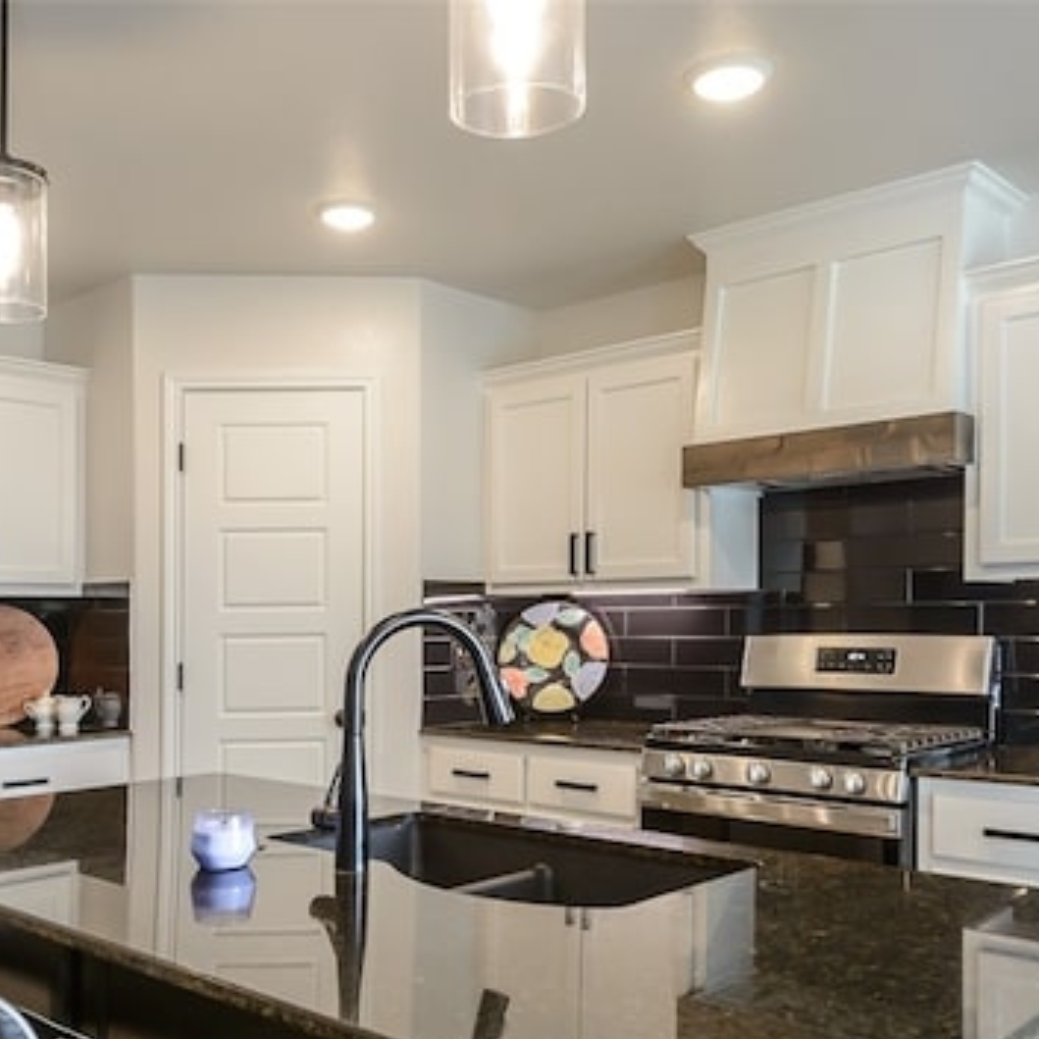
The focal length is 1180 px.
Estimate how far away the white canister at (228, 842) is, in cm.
168.3
